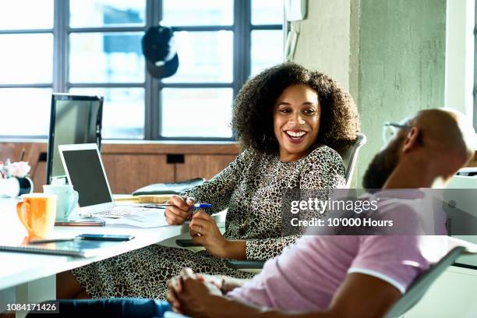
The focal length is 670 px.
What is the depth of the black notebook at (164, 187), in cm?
339.1
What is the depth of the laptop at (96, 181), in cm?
237.1
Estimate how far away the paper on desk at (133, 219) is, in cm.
218.6
